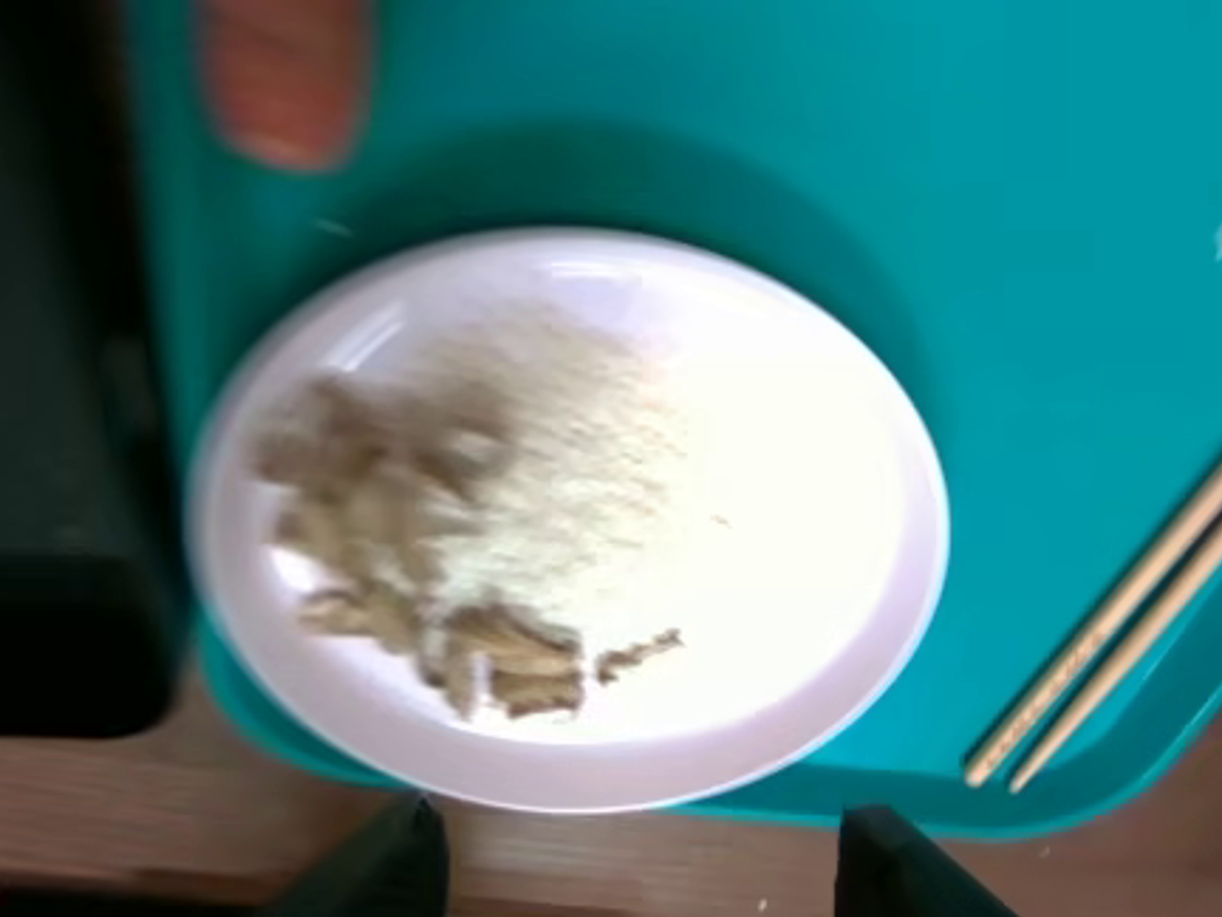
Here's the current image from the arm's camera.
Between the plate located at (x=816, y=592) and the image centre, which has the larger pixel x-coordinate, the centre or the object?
The object.
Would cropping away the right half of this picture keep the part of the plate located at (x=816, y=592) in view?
No.
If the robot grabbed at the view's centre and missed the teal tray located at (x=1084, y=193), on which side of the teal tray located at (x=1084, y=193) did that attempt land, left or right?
Left.
